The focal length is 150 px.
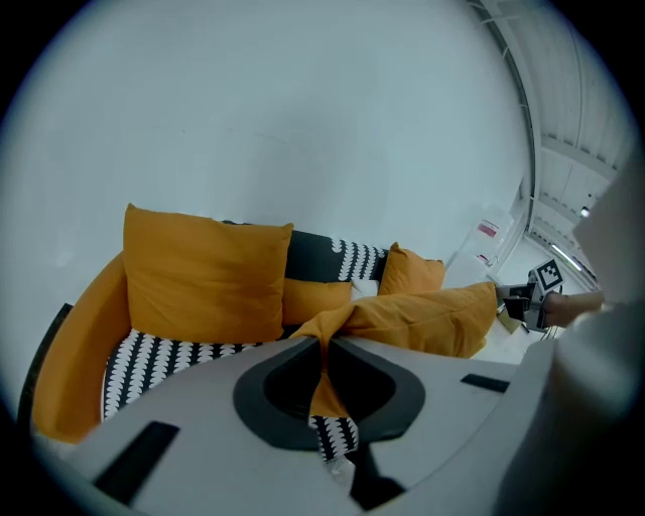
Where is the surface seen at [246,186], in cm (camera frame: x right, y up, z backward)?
(-24.7, 23.8, -45.0)

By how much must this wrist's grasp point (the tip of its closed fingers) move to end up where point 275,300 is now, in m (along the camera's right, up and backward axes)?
(-0.142, -0.072, -0.322)

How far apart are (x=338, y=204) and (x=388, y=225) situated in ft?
1.00

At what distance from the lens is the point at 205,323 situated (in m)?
0.34

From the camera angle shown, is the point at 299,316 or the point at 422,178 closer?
the point at 299,316

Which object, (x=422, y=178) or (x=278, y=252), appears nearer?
(x=278, y=252)

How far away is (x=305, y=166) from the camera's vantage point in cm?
47.3

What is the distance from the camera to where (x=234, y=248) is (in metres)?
0.35

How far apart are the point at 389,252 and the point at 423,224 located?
0.35 metres

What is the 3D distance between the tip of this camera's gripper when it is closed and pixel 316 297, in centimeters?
46.4

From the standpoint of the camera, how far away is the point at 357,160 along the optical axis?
19.95 inches

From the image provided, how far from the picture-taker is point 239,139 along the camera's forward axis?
0.36 meters

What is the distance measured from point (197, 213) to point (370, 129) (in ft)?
2.26

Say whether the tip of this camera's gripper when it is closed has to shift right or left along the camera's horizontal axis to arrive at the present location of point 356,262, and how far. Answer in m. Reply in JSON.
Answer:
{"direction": "right", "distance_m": 0.152}

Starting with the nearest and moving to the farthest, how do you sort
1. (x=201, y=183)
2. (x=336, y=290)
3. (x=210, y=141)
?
(x=210, y=141)
(x=201, y=183)
(x=336, y=290)

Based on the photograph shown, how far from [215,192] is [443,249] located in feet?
4.78

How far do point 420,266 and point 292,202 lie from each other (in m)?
0.65

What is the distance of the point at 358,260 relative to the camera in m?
0.68

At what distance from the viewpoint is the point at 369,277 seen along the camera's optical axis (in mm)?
731

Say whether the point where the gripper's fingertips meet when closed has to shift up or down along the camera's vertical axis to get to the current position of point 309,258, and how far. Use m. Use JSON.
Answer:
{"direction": "up", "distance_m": 0.053}

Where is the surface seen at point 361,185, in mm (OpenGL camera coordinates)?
(162, 291, -567)

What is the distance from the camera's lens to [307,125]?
1.305 feet

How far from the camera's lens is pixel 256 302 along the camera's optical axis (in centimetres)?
38.9

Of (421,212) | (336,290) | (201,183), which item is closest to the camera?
(201,183)

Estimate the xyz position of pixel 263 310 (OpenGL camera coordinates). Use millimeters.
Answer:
(-161, -148, -403)

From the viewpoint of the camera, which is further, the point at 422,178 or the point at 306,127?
the point at 422,178

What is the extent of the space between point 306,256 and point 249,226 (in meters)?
0.24
